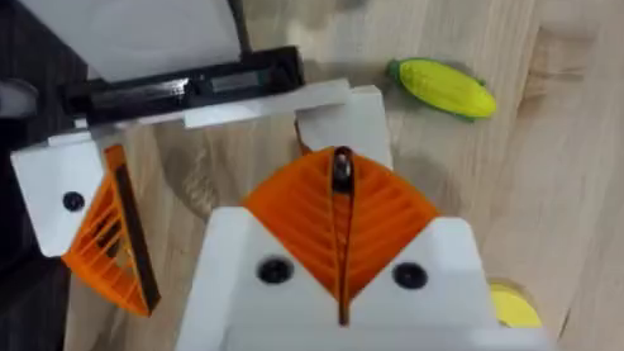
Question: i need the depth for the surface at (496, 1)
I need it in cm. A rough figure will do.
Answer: 36

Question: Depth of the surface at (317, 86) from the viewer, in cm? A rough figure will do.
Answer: 20

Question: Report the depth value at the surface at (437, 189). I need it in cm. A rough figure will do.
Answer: 40

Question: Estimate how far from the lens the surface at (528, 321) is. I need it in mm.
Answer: 400

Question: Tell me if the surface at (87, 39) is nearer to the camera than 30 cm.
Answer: yes

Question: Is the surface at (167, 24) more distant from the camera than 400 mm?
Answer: no

